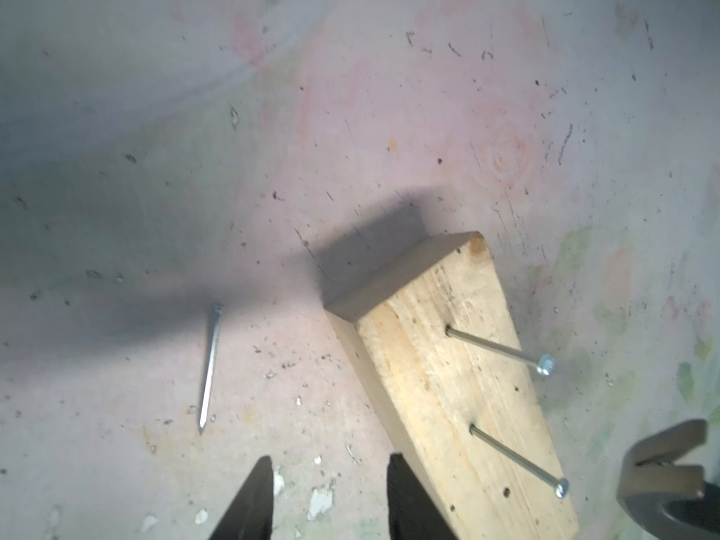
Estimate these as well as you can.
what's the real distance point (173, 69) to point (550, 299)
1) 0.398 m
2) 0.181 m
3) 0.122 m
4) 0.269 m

4) 0.269 m

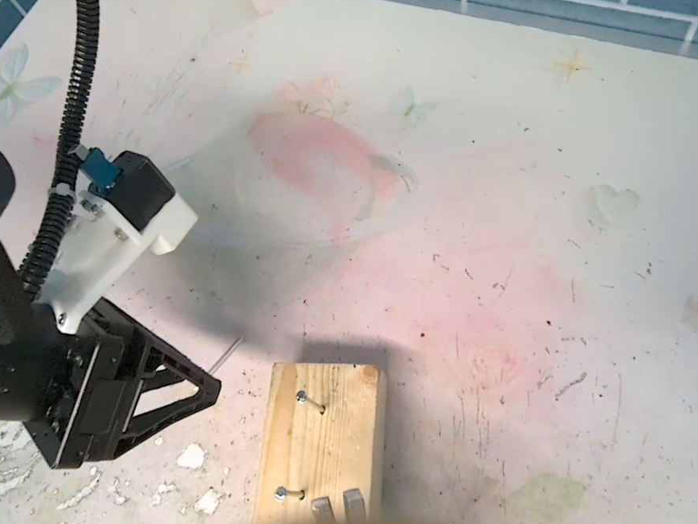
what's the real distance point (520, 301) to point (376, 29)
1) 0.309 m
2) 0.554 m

1) 0.309 m

